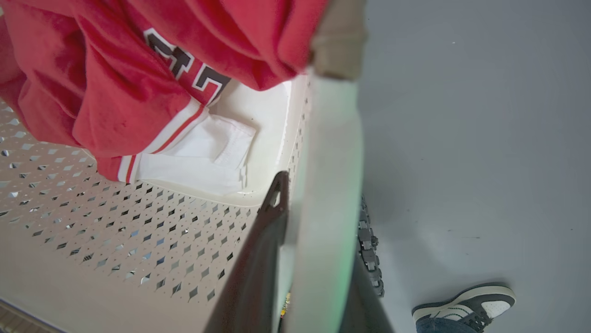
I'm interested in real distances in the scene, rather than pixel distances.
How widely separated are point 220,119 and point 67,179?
194 millimetres

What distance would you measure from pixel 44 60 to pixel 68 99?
32 millimetres

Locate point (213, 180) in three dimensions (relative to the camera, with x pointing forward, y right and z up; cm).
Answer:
(24.3, -8.5, -1.6)

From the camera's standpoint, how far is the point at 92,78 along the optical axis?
16.6 cm

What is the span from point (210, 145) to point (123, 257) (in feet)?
0.434

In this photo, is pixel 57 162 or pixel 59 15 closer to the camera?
pixel 59 15

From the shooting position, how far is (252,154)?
231 millimetres

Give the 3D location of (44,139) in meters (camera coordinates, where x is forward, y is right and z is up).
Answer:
(0.217, -0.248, 0.025)

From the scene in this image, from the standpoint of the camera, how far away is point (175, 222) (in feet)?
0.782

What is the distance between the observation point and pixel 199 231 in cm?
23.6

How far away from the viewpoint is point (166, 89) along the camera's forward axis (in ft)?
0.591

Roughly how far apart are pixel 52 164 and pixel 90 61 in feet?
0.537

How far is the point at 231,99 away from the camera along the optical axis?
0.209 m

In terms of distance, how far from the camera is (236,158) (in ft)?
0.739

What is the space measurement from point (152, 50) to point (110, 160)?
0.149 m

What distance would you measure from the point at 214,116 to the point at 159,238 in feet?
0.438

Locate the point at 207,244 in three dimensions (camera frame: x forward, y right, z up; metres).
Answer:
(0.229, -0.086, -0.080)

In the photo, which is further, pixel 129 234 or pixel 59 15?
pixel 129 234

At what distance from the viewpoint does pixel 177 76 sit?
182 millimetres

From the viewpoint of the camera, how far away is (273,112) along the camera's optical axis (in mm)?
213
